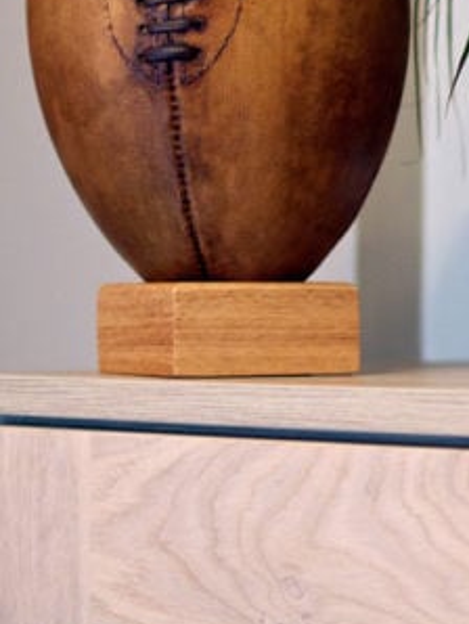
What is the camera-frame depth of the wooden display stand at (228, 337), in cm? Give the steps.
Opposite edges: (96, 330), (361, 330)
Physical size across the line of sight ≈ 15.6 cm
Apparent size = 361 - 96 = 265 px
Focal length ≈ 1760 px
Depth = focal length * physical size / apparent size = 1760 * 15.6 / 265 = 103.6 cm
